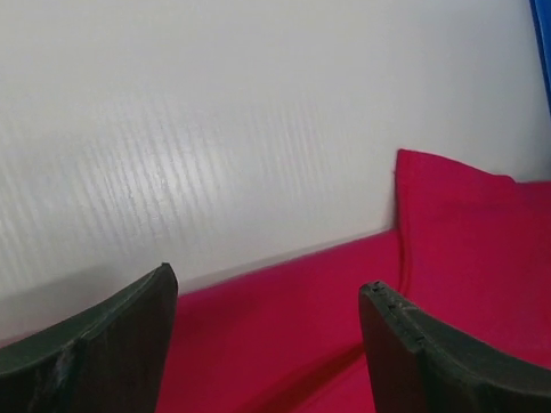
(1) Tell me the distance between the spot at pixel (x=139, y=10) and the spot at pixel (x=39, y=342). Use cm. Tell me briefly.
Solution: About 14.2 cm.
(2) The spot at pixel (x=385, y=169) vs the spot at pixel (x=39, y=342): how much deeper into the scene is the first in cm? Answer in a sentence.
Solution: The spot at pixel (x=385, y=169) sits 16.7 cm further back.
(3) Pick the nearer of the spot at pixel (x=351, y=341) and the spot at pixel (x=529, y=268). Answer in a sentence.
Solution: The spot at pixel (x=351, y=341) sits closer.
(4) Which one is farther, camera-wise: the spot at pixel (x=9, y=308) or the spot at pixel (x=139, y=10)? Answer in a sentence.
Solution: The spot at pixel (x=139, y=10) is the farther one.
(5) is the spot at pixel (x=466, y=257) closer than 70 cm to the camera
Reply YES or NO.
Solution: YES
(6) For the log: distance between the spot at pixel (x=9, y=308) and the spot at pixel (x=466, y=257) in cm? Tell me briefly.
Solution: About 25.5 cm apart.
